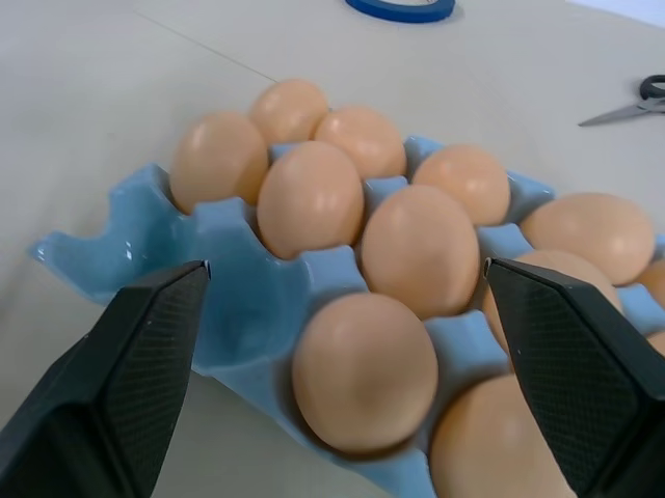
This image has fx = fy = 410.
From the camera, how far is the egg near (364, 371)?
approximately 103 mm
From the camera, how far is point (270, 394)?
approximately 107 mm
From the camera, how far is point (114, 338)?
approximately 63 mm
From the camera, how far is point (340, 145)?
approximately 166 mm
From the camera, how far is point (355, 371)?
approximately 103 mm
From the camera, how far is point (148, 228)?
approximately 155 mm
